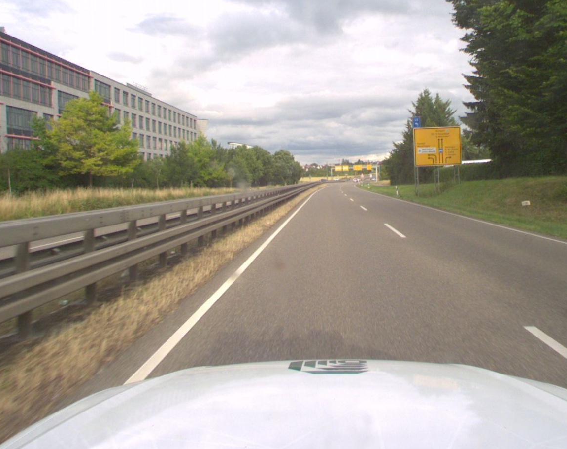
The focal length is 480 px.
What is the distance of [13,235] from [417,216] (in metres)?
16.9

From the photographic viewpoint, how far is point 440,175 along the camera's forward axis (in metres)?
64.2

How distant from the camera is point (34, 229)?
187 inches

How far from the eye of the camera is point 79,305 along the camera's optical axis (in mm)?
6166

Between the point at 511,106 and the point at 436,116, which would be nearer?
the point at 511,106

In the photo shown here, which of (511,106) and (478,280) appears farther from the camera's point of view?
(511,106)

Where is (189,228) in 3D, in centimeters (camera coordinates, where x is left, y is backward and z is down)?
(168, -905, 5)

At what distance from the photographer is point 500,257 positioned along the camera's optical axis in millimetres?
8985

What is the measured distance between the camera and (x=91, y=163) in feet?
142

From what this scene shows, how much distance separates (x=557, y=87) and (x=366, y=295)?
14.5 meters

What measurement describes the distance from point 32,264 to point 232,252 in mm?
5260

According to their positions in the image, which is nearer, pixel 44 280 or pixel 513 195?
pixel 44 280

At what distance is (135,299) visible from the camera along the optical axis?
625 centimetres

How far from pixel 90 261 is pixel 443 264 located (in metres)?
5.81

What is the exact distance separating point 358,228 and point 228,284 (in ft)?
28.4

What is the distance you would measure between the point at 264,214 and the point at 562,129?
1319 centimetres

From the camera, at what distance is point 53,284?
15.6 ft

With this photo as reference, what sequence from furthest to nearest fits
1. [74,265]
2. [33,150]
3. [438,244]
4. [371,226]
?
[33,150], [371,226], [438,244], [74,265]

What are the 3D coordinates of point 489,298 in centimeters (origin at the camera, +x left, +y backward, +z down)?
(-264, -597, 92)

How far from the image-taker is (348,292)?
6643 millimetres

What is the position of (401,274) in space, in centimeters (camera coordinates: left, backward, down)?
(-194, -767, 79)

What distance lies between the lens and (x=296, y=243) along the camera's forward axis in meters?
11.8

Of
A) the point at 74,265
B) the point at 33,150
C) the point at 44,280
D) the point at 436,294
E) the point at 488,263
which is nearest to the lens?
the point at 44,280
